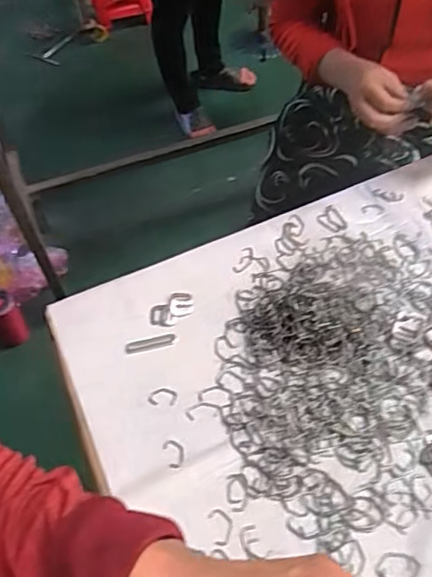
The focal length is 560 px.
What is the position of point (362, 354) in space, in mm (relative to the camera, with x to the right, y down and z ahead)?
(165, 73, 629)

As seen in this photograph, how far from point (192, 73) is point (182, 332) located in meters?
1.926

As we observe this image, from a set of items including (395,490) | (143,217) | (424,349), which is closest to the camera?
(395,490)

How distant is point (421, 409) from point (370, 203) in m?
0.309

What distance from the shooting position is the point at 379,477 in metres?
0.558

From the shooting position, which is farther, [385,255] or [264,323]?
[385,255]

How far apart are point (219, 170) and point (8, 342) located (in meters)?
0.867

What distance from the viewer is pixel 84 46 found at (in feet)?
8.650

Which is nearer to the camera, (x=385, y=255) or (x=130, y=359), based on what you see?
(x=130, y=359)

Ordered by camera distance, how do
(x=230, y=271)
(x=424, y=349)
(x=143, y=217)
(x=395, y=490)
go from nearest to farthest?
(x=395, y=490)
(x=424, y=349)
(x=230, y=271)
(x=143, y=217)

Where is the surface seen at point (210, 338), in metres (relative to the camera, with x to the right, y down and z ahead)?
(-0.006, 0.058, 0.662)

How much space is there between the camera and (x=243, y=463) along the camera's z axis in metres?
0.573

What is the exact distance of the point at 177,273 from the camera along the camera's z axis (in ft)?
2.348

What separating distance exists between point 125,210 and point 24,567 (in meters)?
1.752

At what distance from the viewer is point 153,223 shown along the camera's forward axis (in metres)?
1.997

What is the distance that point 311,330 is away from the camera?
0.625 m

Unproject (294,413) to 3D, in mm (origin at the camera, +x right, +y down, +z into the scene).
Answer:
(83, 131, 597)

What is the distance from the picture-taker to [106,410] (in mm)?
618

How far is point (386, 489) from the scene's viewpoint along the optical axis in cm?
55.2

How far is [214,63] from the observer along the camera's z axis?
2.274m

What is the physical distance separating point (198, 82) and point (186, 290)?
75.31 inches

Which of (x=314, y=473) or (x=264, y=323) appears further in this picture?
(x=264, y=323)

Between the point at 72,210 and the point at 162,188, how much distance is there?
1.058 ft
